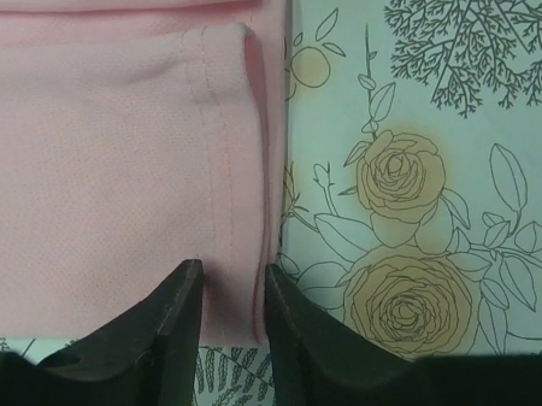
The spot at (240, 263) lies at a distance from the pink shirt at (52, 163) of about 3 in.
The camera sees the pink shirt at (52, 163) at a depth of 6 in.
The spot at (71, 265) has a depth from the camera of 6 in.
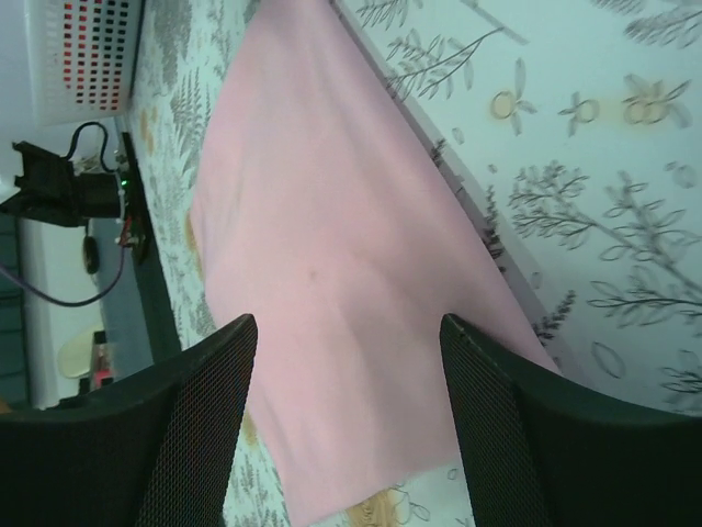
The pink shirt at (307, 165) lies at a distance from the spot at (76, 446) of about 7 in.
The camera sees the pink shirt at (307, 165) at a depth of 8 in.
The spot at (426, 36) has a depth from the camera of 6 in.
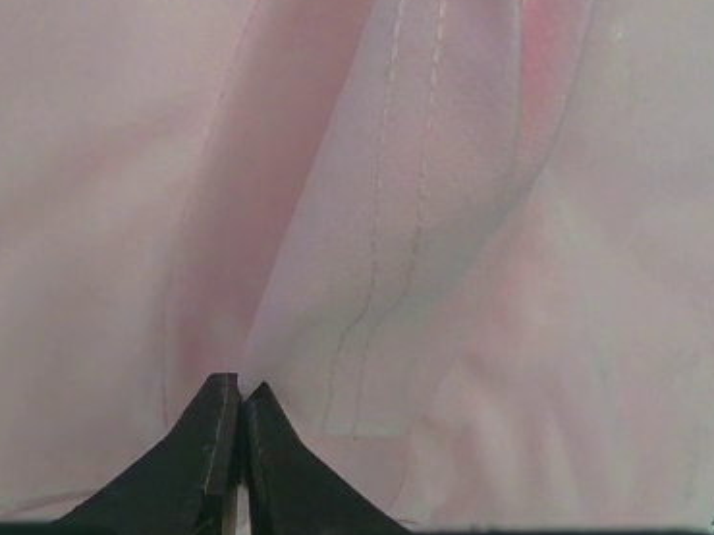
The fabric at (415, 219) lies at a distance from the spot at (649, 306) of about 3 in.
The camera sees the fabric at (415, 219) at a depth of 7 in.
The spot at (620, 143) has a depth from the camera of 8 in.
